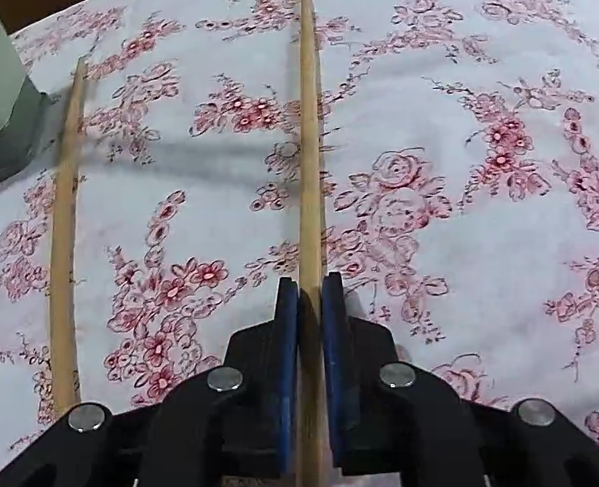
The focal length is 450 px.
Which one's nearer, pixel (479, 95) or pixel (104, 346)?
pixel (104, 346)

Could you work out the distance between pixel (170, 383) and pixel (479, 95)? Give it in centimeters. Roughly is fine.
16

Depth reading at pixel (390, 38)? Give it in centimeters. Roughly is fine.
20

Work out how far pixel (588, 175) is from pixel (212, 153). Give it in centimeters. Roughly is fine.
15

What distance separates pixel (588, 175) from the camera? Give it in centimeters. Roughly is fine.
14

